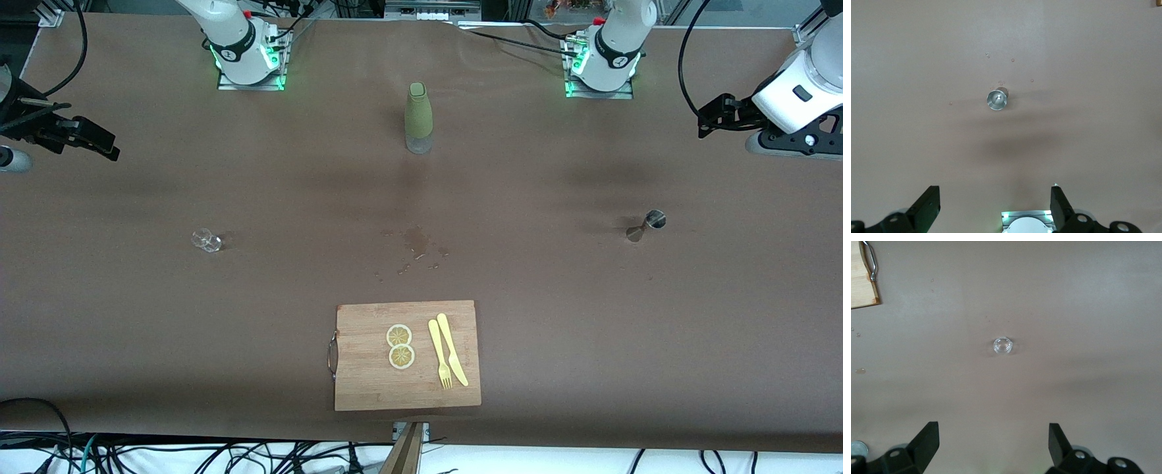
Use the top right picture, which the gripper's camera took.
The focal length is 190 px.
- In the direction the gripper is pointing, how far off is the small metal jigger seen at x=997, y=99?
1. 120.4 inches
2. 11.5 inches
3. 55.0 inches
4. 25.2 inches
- 2.
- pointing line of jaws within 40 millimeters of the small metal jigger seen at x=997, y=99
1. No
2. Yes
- 1.
